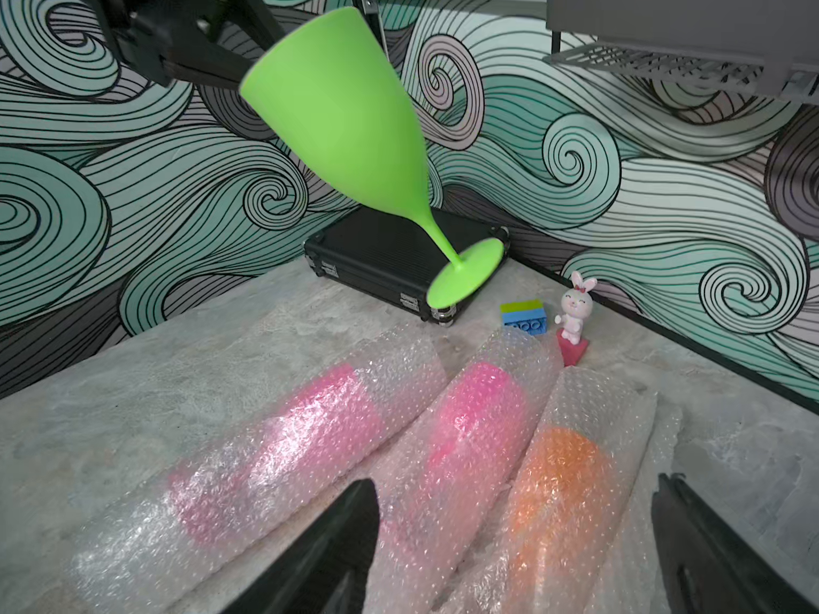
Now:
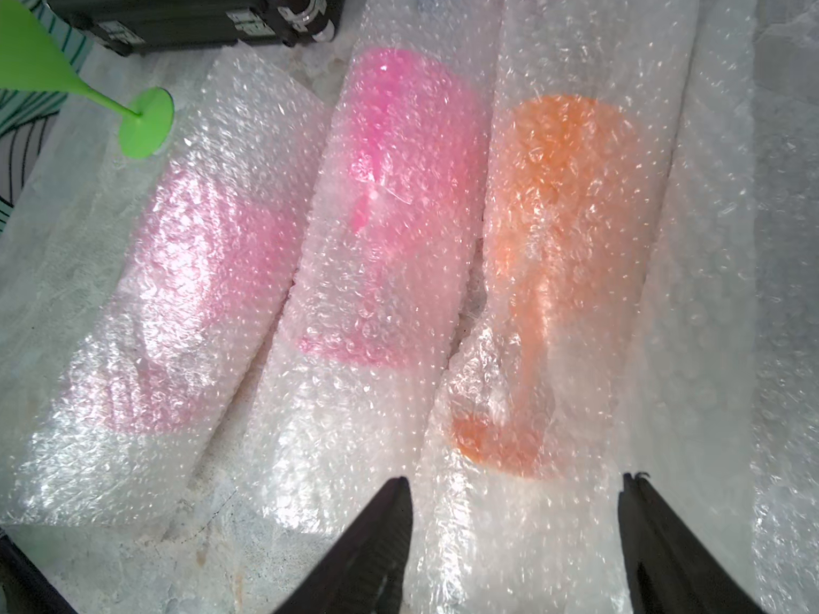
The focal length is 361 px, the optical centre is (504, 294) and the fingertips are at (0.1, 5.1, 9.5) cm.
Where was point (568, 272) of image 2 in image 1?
[561, 538]
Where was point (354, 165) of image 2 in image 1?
[457, 418]
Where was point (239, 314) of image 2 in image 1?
[318, 473]
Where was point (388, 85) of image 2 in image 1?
[491, 386]
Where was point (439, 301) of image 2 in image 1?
[466, 526]
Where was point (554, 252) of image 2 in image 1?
[556, 521]
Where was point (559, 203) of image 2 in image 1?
[566, 493]
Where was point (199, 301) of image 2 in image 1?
[306, 452]
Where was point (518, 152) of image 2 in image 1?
[551, 454]
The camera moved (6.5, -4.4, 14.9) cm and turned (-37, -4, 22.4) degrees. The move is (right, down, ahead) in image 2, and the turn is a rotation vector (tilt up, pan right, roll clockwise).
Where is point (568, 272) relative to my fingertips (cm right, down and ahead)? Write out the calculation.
Match in image 1: (561, 538)
Lens distortion: small, but non-square pixels can throw off triangulation
Depth ≈ 17.8 cm
Right of the camera = (x - centre x) × depth / focal length = (568 - 504) × 17.8 / 361 = 3.2 cm
Down from the camera = (y - centre y) × depth / focal length = (272 - 294) × 17.8 / 361 = -1.1 cm
From the fingertips = (right, down, depth) - fingertips = (3.2, -1.1, 17.8) - (0.1, 5.1, 9.5) = (3.1, -6.2, 8.3) cm
Between the fingers? no
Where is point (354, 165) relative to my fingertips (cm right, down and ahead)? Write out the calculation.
Match in image 1: (457, 418)
Lens distortion: small
With the camera's turn undone = (457, 418) rotated by (37, 4, -22.4) degrees = (487, 186)
Disparity in x = 487 - 354 = 133 px
Pixels from centre = 487 - 504 = -17 px
Depth = (focal length × move right - pixels from centre × move ahead) / disparity = (361 × 6.5 - (-17) × 14.9) / 133 = (2346.5 - (-253.3)) / 133 = 2599.8 / 133 = 19.5 cm
Right of the camera ≈ -8.1 cm
Down from the camera ≈ -6.5 cm
From the fingertips = (right, down, depth) - fingertips = (-8.1, -6.5, 19.5) - (0.1, 5.1, 9.5) = (-8.2, -11.6, 10.0) cm
Between the fingers? no
